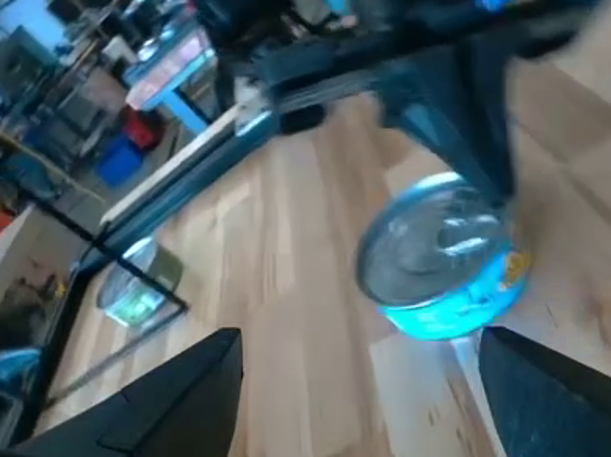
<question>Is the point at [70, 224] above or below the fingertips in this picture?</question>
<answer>above</answer>
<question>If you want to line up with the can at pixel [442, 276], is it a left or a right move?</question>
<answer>right</answer>
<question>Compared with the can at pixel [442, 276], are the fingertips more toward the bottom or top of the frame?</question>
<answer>bottom</answer>
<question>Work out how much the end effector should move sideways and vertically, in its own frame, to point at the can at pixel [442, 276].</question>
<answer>right: 4.3 cm; down: 2.6 cm</answer>
